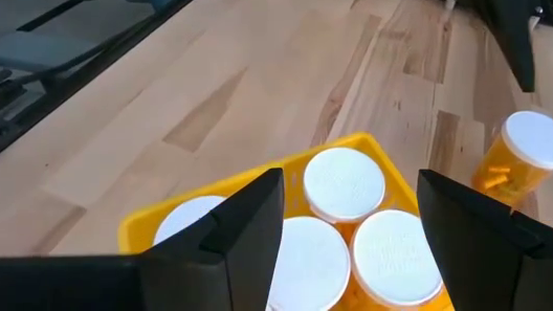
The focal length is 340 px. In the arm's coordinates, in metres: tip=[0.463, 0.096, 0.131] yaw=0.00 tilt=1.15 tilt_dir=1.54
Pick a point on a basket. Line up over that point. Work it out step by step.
Basket: at (139, 226)
Spot straight below the gripper: (338, 266)
Gap right in the image: about -0.101 m
Gap up in the image: about 0.021 m
Image right, in the arm's axes = (cos(yaw), sin(yaw)) = (cos(0.00), sin(0.00)) = (1.000, 0.000)
Image up, in the arm's axes = (-sin(yaw), cos(yaw)) = (0.000, 1.000)
Move = gap right * image right + gap up * image up = -0.101 * (1.000, 0.000) + 0.021 * (0.000, 1.000) = (-0.101, 0.021) m
Goal = tip + move = (0.463, 0.096) + (-0.101, 0.021) = (0.362, 0.117) m
Distance to move = sqrt((-0.101)^2 + 0.021^2) = 0.103 m
Already lined up (within 0.02 m)? 0.103 >= 0.02, so no
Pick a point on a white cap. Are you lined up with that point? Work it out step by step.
White cap: at (539, 141)
Spot straight below the gripper: (338, 266)
Gap right in the image: about 0.134 m
Gap up in the image: about 0.084 m
Image right, in the arm's axes = (cos(yaw), sin(yaw)) = (cos(0.00), sin(0.00)) = (1.000, 0.000)
Image up, in the arm's axes = (-sin(yaw), cos(yaw)) = (0.000, 1.000)
Move = gap right * image right + gap up * image up = 0.134 * (1.000, 0.000) + 0.084 * (0.000, 1.000) = (0.134, 0.084) m
Goal = tip + move = (0.463, 0.096) + (0.134, 0.084) = (0.597, 0.180) m
Distance to move = sqrt(0.134^2 + 0.084^2) = 0.158 m
Lined up (within 0.02 m)? 0.158 >= 0.02, so no
